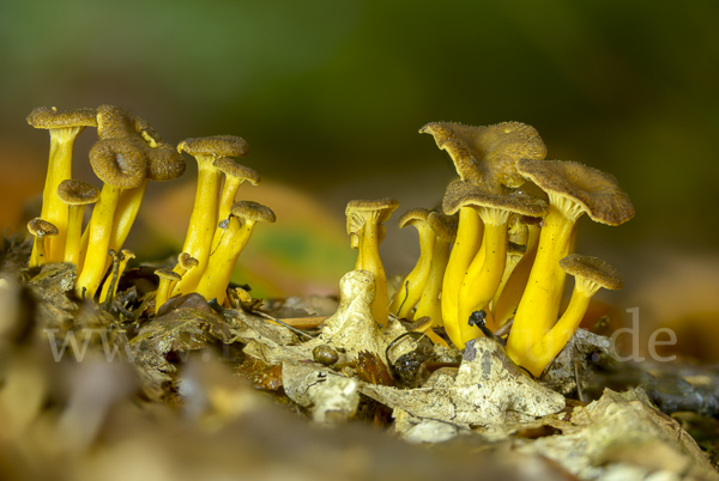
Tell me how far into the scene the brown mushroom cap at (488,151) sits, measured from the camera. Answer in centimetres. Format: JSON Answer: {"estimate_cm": 20.6}
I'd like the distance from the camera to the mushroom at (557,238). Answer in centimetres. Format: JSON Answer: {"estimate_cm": 19.1}
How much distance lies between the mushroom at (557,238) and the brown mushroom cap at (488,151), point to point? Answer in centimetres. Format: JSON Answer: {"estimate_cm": 3.5}
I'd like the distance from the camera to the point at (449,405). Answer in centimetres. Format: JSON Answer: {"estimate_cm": 15.3}
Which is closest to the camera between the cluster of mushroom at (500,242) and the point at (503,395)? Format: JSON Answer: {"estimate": "point at (503,395)"}
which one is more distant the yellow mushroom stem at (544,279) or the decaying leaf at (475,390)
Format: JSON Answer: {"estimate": "yellow mushroom stem"}
